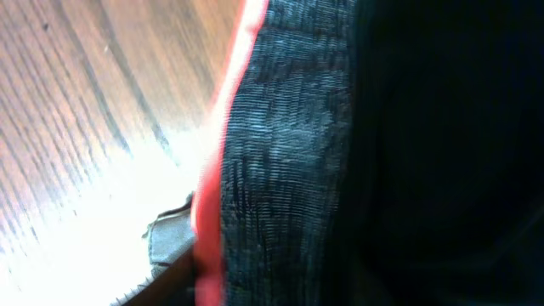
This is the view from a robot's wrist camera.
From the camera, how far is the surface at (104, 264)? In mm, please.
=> Roughly 137 millimeters.
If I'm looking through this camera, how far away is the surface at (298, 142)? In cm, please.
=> The depth is 9.2 centimeters.
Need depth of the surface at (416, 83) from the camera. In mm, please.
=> Roughly 113 millimeters.
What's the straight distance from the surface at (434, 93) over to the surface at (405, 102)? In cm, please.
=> Estimated: 1.3 centimeters.
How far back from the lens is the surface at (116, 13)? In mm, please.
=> It's roughly 123 millimeters from the lens.
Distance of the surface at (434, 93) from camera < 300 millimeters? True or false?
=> true
